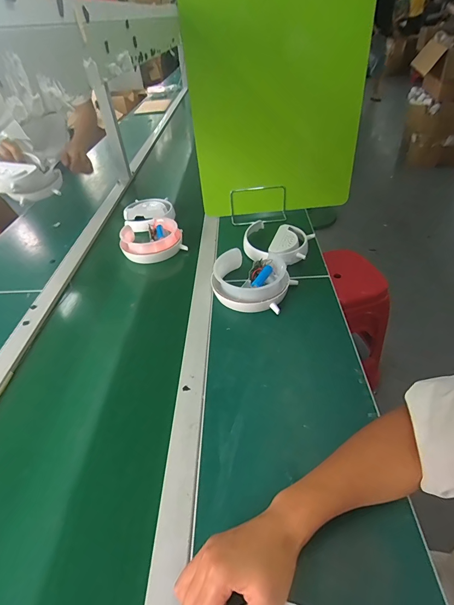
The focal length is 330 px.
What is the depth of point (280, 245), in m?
0.74
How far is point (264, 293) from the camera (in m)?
0.62
